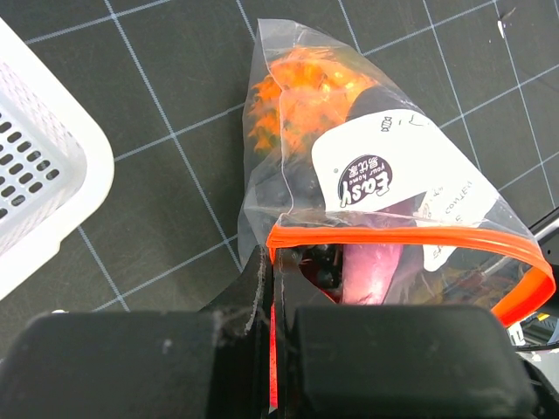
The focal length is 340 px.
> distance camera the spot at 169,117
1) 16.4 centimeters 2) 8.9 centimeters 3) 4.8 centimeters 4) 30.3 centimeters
4) 30.3 centimeters
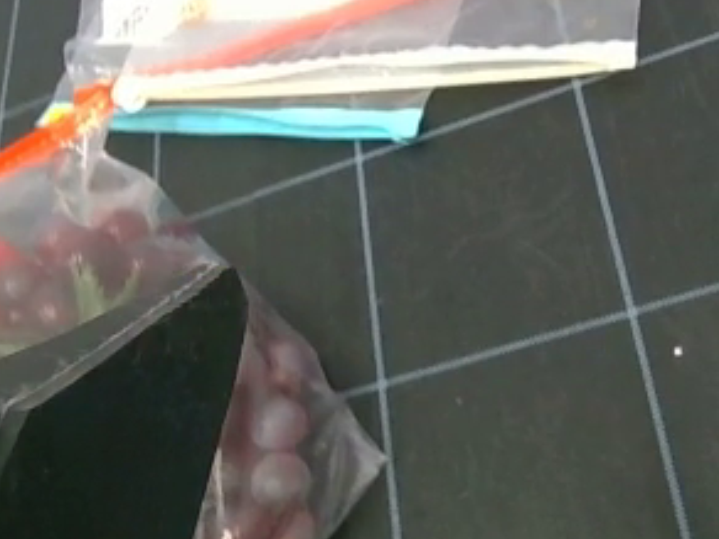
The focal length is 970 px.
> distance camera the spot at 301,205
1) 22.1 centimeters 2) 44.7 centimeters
2) 44.7 centimeters
